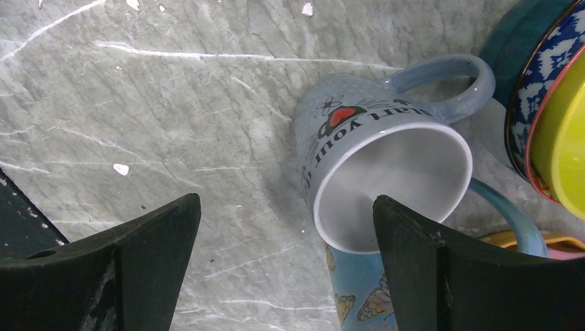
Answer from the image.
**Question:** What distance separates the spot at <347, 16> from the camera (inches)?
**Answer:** 6.8

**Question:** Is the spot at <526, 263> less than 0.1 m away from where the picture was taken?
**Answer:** Yes.

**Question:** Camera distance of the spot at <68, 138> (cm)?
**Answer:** 19.3

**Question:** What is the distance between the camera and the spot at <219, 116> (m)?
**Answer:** 0.193

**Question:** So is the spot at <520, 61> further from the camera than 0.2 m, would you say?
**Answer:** No.

